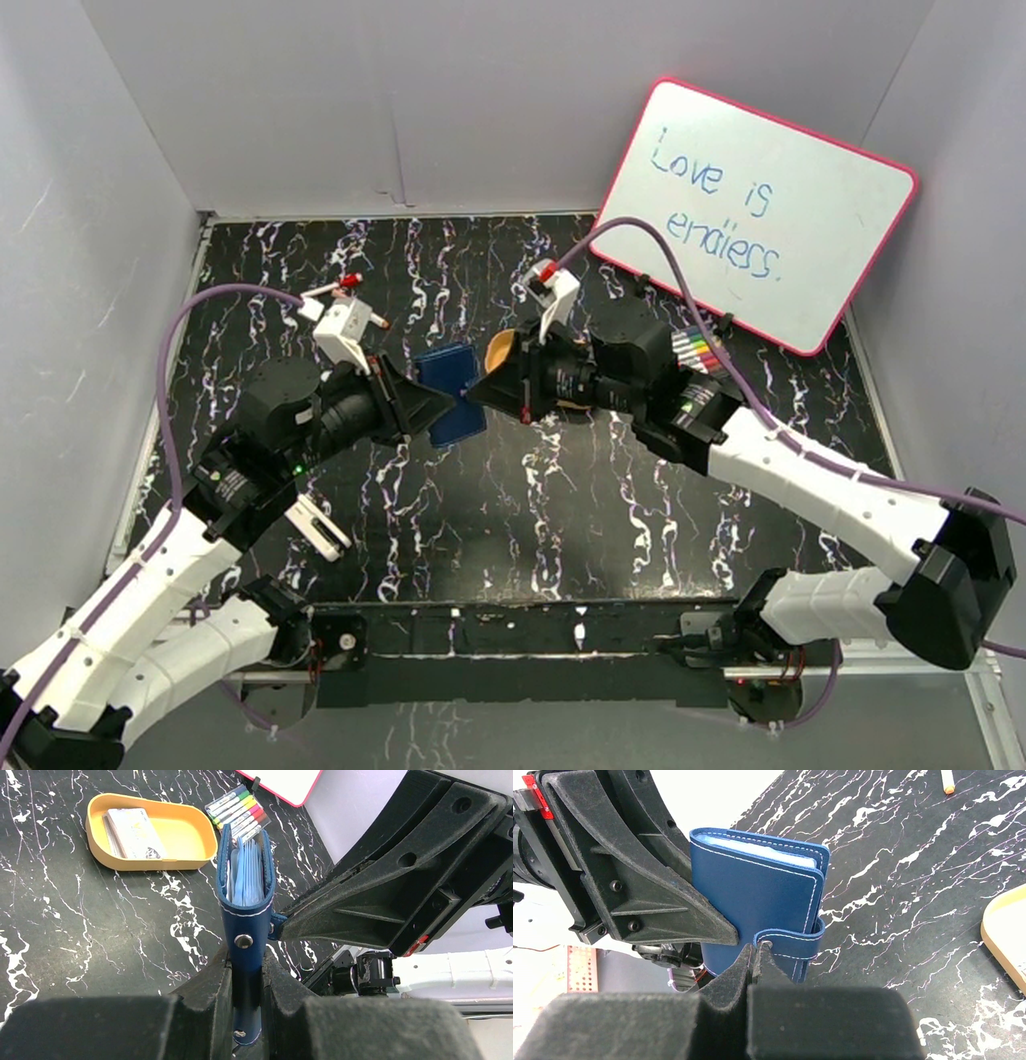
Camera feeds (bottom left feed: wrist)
Query: How wide should I open the fingers to get around the credit cards at [134, 832]? Report lengths in cm.
Result: 6.7
Query: I need to know which of the credit cards at [134, 832] and the holder at [245, 909] is farther from the camera.
Result: credit cards
Query: I want to know how far the orange oval tray at [151, 864] is from the camera. Report lengths in cm.
Result: 37.4
